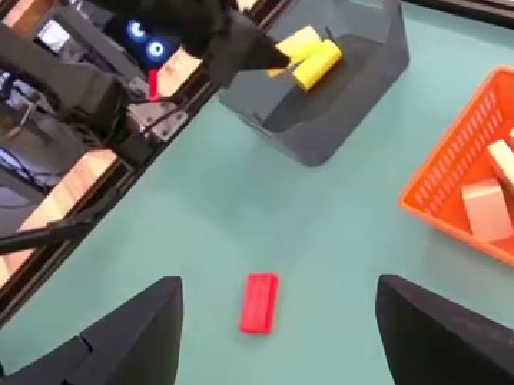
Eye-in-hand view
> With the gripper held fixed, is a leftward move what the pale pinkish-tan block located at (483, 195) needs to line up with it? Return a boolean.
true
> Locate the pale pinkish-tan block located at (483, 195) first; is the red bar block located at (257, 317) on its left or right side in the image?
left
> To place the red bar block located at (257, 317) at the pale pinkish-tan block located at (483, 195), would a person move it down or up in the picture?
up
